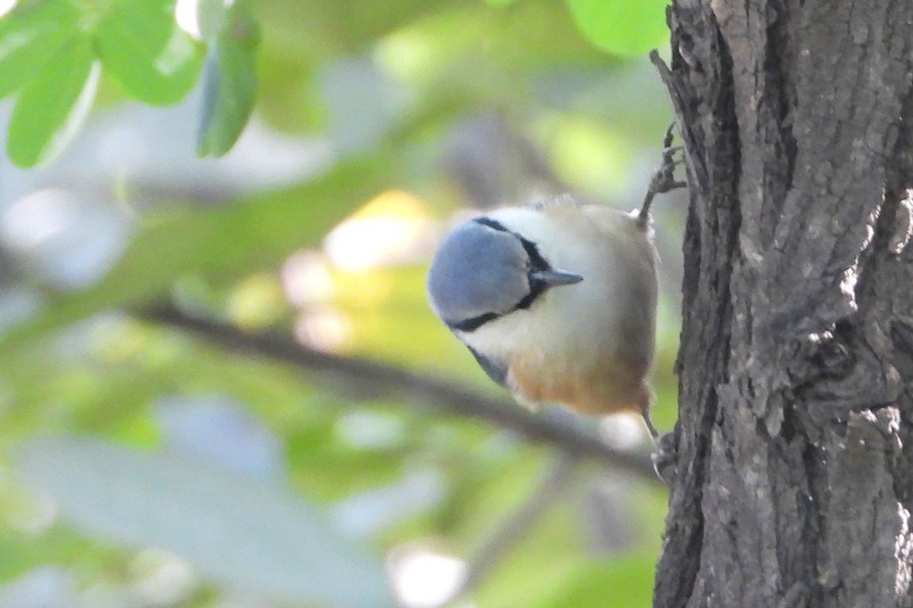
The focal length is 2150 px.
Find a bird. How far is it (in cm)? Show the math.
Pixel: (558, 299)
Edge pixels: (439, 246), (654, 342)
Apparent size = sqrt((654 - 439)^2 + (342 - 246)^2) = 235 px
Physical size ≈ 4.9 cm
Depth = focal length * physical size / apparent size = 2150 * 4.9 / 235 = 44.8 cm
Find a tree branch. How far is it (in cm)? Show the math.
Pixel: (402, 384)
Edge pixels: (133, 312), (650, 462)
Apparent size = sqrt((650 - 133)^2 + (462 - 312)^2) = 538 px
Physical size ≈ 13.5 cm
Depth = focal length * physical size / apparent size = 2150 * 13.5 / 538 = 53.9 cm
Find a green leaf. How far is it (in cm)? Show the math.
Pixel: (211, 524)
Edge pixels: (22, 450), (395, 607)
Apparent size = sqrt((395 - 22)^2 + (607 - 450)^2) = 405 px
Physical size ≈ 9.1 cm
Depth = focal length * physical size / apparent size = 2150 * 9.1 / 405 = 48.3 cm
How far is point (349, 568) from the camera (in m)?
0.49
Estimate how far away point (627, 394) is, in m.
0.44
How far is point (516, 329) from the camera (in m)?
0.45
